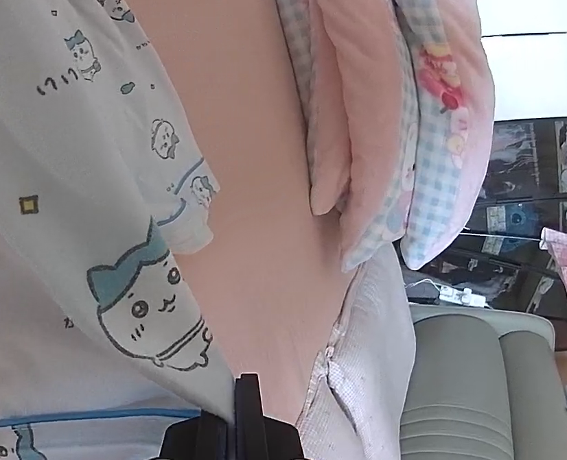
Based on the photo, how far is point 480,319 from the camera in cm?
136.6

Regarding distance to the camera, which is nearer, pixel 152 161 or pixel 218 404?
pixel 218 404

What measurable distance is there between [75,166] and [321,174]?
61.0 cm

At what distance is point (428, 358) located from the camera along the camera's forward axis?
3.962 feet

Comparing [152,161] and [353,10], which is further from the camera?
[353,10]

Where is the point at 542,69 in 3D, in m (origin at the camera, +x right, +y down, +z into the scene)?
(1.202, -0.760, 1.580)

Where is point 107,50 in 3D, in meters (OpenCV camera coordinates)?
(-0.123, -0.134, 0.267)

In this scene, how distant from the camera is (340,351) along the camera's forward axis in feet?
2.32

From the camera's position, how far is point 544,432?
34.84 inches

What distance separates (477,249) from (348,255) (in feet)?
5.30

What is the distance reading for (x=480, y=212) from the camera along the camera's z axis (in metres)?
1.94

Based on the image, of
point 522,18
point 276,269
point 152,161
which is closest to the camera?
point 152,161

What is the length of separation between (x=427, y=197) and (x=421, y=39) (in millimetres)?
273

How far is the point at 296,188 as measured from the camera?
2.092 feet

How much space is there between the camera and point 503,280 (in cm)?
206.5

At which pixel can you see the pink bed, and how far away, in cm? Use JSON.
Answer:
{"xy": [252, 72], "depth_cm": 53.8}

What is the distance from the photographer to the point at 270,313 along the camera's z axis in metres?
0.50

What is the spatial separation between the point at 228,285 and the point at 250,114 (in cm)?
22.2
